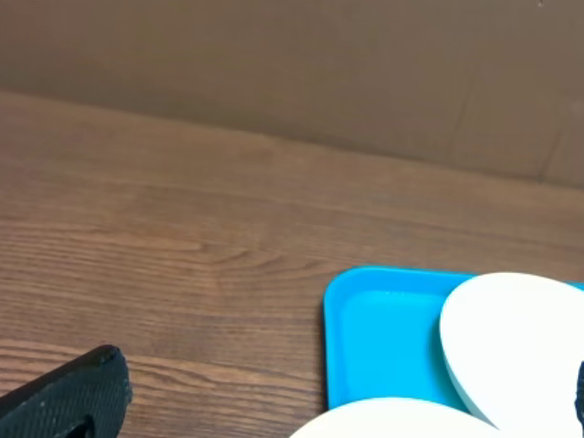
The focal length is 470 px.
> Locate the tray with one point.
(366, 312)
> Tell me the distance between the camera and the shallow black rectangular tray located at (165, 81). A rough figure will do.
not in frame
